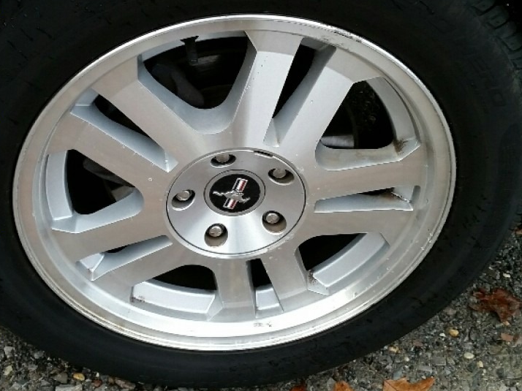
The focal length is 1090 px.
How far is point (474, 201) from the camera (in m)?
1.18
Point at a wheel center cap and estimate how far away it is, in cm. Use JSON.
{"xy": [235, 202], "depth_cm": 120.1}
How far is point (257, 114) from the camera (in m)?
1.12
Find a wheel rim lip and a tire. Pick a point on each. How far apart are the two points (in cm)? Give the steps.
Wheel rim lip: at (195, 329), depth ≈ 127.9 cm
Tire: at (229, 145), depth ≈ 113.7 cm
Gap across the image ≈ 22.0 cm
Depth gap = 127.9 - 113.7 = 14.2 cm
Distance = √(gap across the image² + depth gap²) = √(22.0² + 14.2²) = 26.2 cm
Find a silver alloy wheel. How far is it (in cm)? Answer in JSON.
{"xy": [213, 191], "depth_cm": 118.2}
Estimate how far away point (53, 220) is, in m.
1.19
